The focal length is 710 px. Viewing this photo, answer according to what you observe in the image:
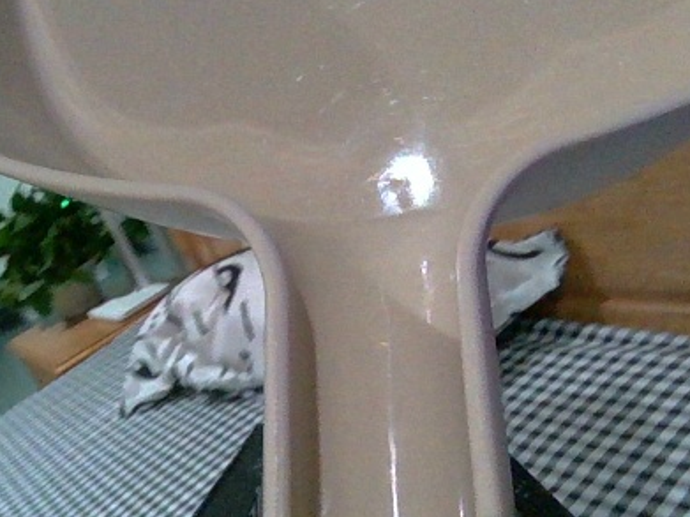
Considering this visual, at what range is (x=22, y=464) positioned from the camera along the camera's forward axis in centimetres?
98.4

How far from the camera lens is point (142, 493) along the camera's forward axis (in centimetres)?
79.5

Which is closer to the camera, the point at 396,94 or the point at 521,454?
the point at 396,94

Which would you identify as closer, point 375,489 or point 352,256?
point 375,489

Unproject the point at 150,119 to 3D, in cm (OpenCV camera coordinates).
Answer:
(-5.0, -3.5, 17.9)

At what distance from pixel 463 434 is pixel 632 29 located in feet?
0.39

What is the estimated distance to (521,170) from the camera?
9.3cm

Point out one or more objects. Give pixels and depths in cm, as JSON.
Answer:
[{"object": "beige dustpan", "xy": [362, 83], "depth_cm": 17.0}]

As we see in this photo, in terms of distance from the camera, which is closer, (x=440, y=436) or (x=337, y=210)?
(x=440, y=436)

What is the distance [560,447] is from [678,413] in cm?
10.2

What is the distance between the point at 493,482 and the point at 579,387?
656 mm

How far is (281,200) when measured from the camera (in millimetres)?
156

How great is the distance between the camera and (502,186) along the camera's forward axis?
0.305 ft

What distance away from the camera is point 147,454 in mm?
878

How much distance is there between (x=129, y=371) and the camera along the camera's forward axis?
38.22 inches

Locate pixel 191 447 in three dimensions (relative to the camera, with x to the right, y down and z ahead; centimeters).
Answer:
(-19.0, 23.4, 85.2)

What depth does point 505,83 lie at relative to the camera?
0.16 metres

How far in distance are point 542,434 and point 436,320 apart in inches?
23.29
